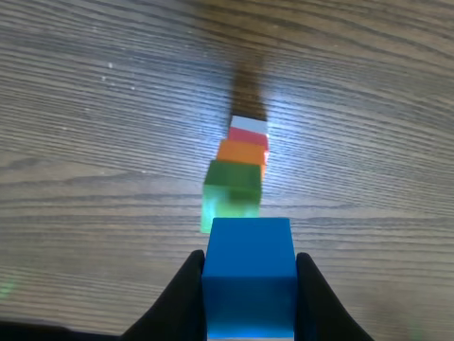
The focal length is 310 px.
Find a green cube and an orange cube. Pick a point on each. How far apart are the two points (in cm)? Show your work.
Green cube: pixel (233, 180), depth ≈ 14.6 cm
Orange cube: pixel (237, 152), depth ≈ 16.7 cm
Difference across the image ≈ 1.5 cm
Depth difference = 16.7 - 14.6 = 2.1 cm
Distance = √(difference across the image² + depth difference²) = √(1.5² + 2.1²) = 2.6 cm
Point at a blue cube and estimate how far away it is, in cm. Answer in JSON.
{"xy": [250, 271], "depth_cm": 8.5}
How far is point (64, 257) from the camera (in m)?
0.283
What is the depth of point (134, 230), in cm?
27.1
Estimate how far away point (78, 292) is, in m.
0.303
